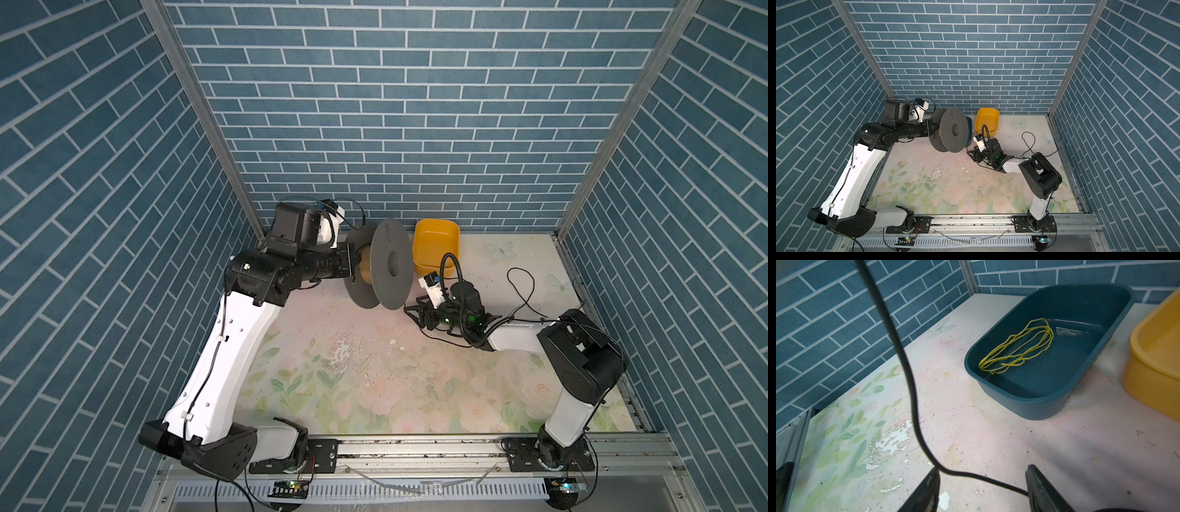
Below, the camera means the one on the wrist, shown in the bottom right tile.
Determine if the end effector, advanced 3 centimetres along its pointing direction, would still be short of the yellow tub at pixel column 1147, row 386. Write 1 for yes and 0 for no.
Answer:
1
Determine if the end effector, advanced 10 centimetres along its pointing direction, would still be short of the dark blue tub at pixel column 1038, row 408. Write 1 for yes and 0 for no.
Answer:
0
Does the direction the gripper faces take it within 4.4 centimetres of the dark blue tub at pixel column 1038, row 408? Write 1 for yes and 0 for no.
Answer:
0
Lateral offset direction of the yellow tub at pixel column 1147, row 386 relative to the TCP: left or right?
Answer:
right
